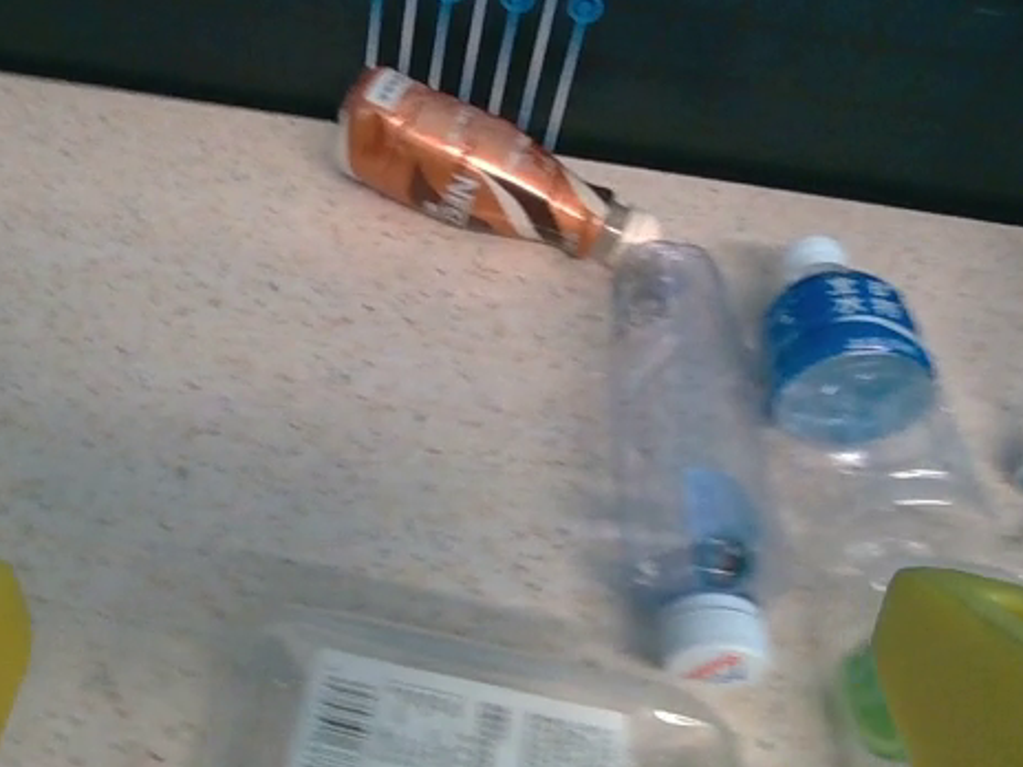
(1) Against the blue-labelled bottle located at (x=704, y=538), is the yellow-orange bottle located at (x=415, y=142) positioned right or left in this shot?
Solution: Left
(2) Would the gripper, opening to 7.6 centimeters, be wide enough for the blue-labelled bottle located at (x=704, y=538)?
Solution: Yes
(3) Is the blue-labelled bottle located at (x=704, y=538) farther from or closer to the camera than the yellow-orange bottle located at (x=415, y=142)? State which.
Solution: Closer
